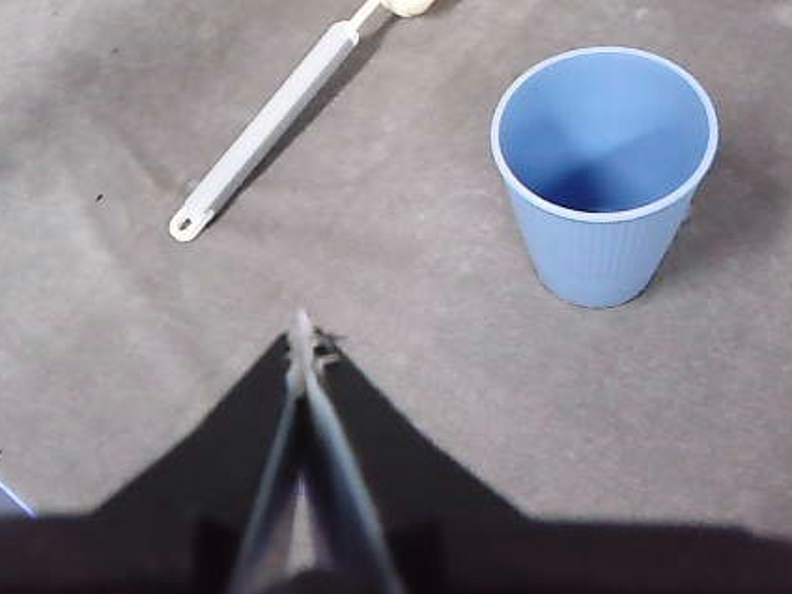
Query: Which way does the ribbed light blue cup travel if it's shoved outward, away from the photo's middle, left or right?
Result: right
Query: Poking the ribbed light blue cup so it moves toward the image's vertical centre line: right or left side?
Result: right
